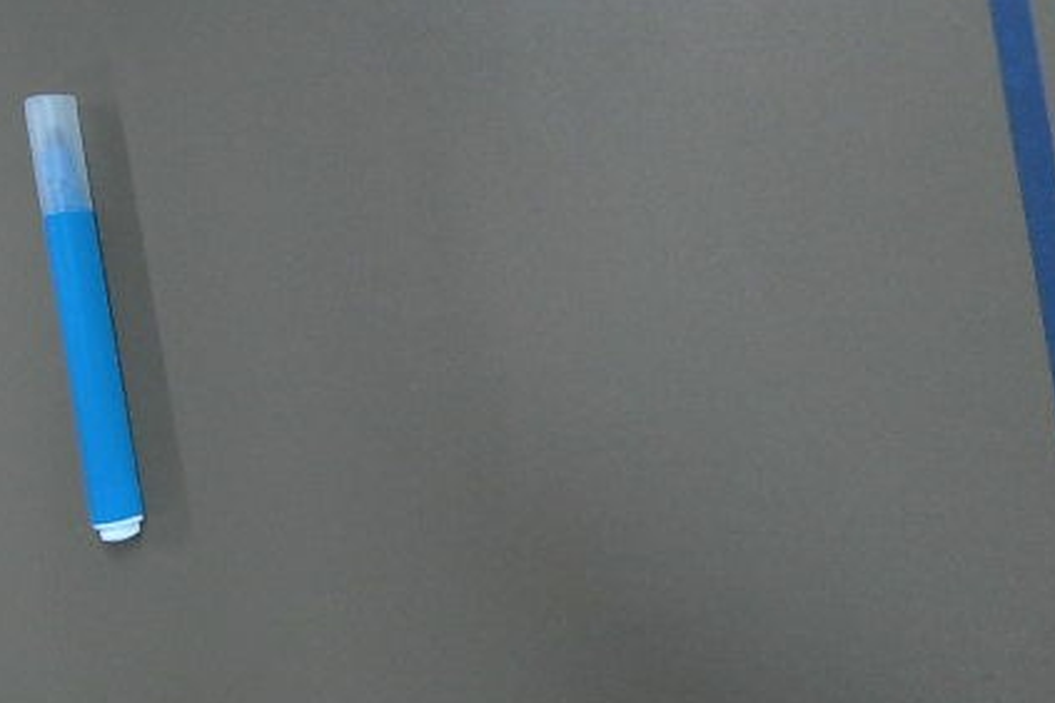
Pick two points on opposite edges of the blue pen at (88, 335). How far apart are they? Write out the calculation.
Physical span ~ 13.3 cm
Endpoints: (50, 95), (121, 538)
Apparent span = sqrt((121 - 50)**2 + (538 - 95)**2) = 449 px
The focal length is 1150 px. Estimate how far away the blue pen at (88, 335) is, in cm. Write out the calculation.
Depth = focal length * physical span / apparent span = 1150 * 13.3 / 449 = 34.1 cm
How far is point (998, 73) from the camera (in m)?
0.310
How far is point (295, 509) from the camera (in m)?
0.342
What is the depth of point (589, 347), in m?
0.328
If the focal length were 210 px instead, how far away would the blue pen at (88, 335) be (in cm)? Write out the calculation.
Depth = focal length * physical span / apparent span = 210 * 13.3 / 449 = 6.2 cm
